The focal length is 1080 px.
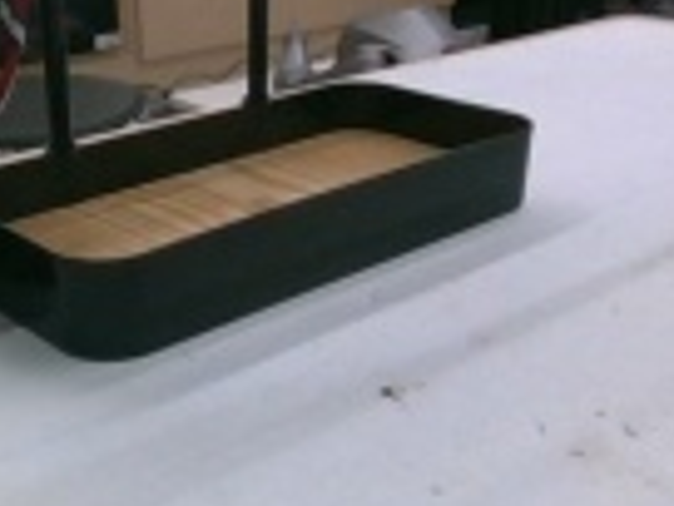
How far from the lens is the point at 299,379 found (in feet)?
0.945

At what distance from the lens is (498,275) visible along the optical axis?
355mm

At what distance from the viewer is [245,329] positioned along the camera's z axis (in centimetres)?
31.4

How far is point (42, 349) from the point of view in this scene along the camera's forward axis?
0.301 m

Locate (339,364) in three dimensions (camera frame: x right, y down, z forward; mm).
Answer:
(0, 31, 296)

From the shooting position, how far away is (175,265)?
294 mm

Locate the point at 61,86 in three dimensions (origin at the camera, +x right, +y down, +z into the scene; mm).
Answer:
(-94, -56, 360)

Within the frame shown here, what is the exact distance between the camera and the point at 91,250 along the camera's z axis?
0.344 metres

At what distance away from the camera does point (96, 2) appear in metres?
2.823

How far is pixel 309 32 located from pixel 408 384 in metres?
3.025

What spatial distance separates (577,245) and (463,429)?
129mm

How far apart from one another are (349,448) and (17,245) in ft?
0.373

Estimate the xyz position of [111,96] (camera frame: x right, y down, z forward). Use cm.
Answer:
(-29.9, -20.4, 140.5)

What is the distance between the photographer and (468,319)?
1.062ft

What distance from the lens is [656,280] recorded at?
351mm

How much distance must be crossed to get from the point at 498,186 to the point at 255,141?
10.1 centimetres
